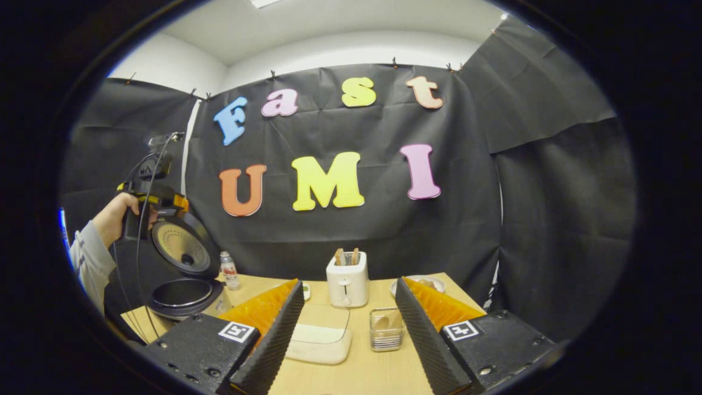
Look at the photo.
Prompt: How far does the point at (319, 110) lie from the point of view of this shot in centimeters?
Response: 99.1 cm

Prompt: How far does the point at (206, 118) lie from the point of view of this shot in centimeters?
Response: 97.8 cm

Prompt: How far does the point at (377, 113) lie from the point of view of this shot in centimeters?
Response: 98.1 cm

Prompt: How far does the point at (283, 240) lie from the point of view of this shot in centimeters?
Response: 91.9 cm

